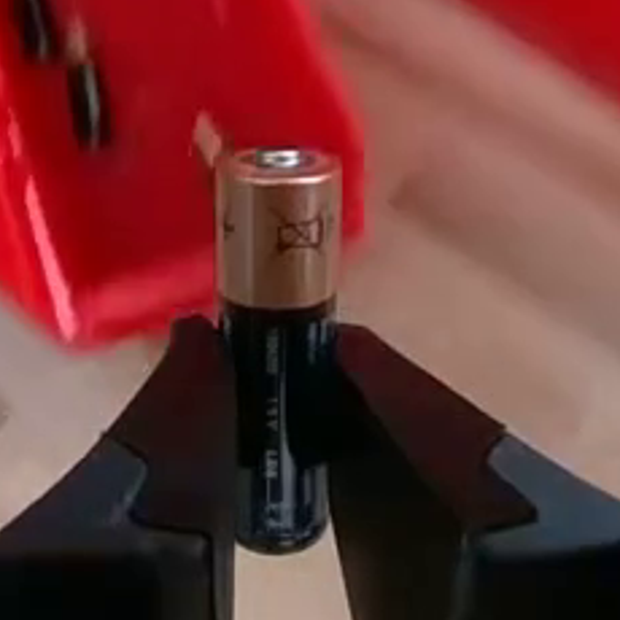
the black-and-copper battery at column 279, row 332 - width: 1.1 cm.
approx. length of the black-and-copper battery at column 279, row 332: 4.4 cm.
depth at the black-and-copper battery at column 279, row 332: 9.0 cm.
